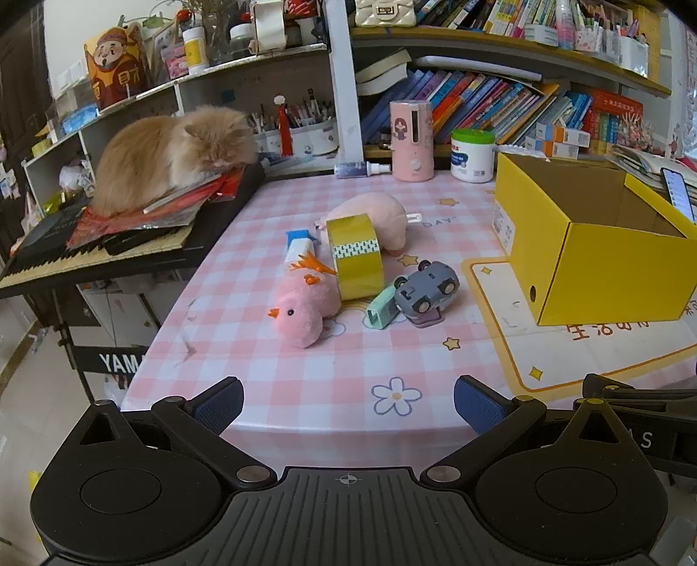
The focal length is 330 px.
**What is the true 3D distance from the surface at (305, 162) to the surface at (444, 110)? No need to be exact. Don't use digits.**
Three hundred seventy-nine millimetres.

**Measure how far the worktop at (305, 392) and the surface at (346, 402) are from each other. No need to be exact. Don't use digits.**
Thirty-seven millimetres.

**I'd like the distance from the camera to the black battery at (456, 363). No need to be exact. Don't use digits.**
Black battery not visible.

